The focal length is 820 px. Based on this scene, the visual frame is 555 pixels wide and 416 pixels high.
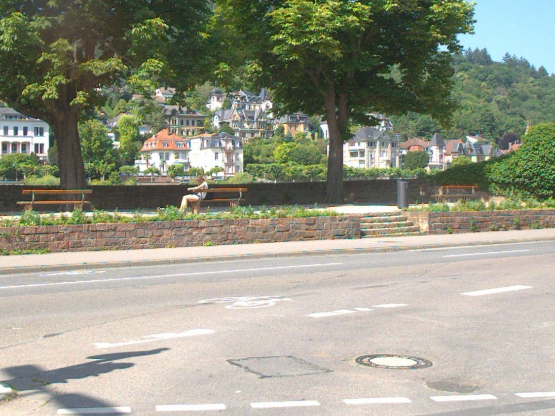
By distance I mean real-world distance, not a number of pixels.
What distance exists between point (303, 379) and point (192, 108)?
21516 millimetres

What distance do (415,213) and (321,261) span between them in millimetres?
11671

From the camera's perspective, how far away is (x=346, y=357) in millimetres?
7853

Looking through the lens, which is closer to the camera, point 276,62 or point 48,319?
point 48,319

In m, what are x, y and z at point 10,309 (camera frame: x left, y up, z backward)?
(3.46, -1.25, -10.39)

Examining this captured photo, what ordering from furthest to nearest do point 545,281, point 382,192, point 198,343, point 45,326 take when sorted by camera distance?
point 382,192
point 545,281
point 45,326
point 198,343

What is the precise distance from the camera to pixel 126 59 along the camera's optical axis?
83.6 ft

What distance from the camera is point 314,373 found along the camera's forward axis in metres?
7.15

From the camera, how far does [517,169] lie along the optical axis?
34.4 metres

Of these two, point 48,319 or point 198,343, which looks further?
point 48,319

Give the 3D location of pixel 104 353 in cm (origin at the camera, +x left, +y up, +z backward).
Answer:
(167, -134, -778)

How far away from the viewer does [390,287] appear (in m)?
12.8

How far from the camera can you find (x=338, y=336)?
8.76 meters

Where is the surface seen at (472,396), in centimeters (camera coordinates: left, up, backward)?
(-147, -137, -634)

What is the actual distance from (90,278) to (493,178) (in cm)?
2419

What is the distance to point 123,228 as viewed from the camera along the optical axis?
20982 millimetres

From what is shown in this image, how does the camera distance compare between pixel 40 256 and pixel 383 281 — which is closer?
pixel 383 281

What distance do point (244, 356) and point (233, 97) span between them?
2128cm

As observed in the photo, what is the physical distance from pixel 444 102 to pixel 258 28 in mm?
8152

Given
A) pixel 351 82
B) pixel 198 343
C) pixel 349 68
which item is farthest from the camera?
pixel 351 82

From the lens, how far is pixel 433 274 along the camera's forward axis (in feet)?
48.5

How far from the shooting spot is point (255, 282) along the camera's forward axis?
43.2 feet

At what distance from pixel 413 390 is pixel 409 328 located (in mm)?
2556
